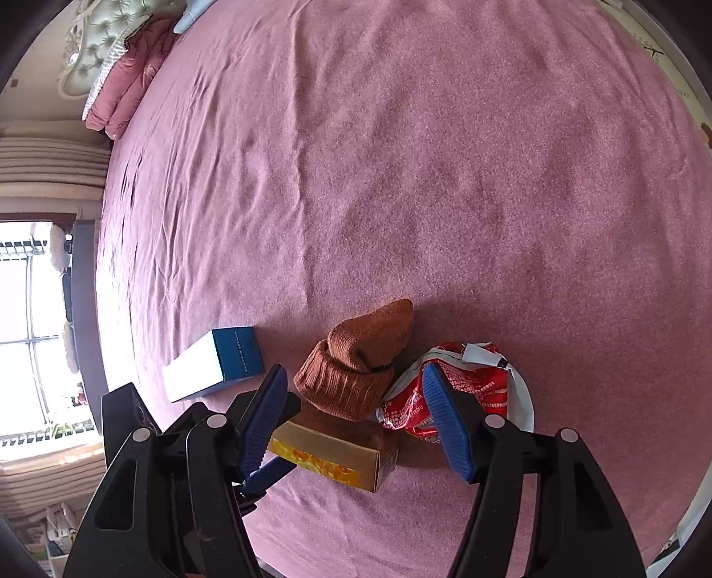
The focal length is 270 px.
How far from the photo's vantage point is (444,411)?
0.09 meters

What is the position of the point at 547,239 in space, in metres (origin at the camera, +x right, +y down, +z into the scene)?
(0.108, -0.033, 0.123)

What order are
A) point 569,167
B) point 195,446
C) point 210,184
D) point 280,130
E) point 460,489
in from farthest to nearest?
point 210,184 > point 280,130 > point 460,489 > point 569,167 > point 195,446

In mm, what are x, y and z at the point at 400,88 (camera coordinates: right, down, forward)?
(34, -157, 156)

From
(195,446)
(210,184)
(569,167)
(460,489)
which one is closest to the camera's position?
(195,446)

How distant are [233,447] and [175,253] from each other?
14.67 inches

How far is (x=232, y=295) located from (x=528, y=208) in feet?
0.88

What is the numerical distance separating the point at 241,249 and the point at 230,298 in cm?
5.2

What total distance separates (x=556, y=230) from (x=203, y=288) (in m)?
0.34

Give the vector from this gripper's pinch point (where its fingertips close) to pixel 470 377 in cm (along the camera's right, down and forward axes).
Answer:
(6.0, 0.5, 0.1)

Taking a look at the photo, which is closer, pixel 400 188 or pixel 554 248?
pixel 554 248

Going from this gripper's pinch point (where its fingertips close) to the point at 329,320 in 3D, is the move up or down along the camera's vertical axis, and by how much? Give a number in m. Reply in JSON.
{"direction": "up", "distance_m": 0.021}

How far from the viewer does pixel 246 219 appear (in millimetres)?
245

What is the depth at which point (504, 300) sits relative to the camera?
0.450ft

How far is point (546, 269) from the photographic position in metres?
0.12

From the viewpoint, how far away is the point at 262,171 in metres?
0.23

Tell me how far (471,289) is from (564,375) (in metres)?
0.08

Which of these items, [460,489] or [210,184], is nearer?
[460,489]

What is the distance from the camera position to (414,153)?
158 mm

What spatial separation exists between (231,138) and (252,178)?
0.09 m

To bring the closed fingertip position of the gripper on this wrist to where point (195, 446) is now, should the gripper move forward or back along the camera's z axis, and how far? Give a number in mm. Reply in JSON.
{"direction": "back", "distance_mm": 68}

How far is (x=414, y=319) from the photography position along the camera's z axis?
0.540 ft

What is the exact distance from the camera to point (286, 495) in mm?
245

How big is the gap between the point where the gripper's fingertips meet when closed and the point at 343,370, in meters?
0.02

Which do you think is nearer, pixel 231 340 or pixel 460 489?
pixel 460 489

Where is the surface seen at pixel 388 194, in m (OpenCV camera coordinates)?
(0.022, -0.068, 0.169)

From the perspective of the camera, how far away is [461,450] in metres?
0.07
